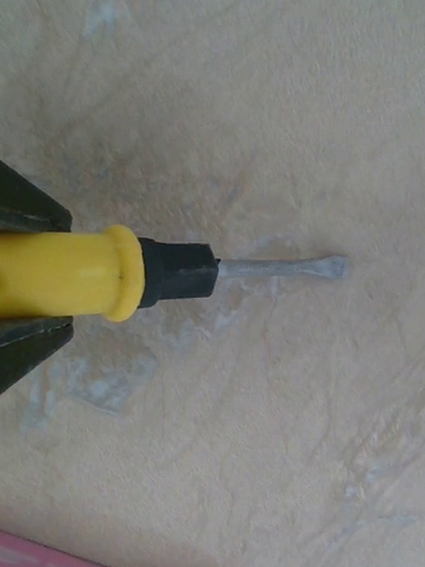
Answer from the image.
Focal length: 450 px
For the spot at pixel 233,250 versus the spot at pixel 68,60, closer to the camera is the spot at pixel 68,60.
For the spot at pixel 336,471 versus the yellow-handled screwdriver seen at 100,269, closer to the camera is the yellow-handled screwdriver seen at 100,269.
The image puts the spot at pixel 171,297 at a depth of 0.10 meters.
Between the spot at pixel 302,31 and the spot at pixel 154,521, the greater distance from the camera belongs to the spot at pixel 154,521.
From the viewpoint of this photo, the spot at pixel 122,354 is 0.12 meters away.
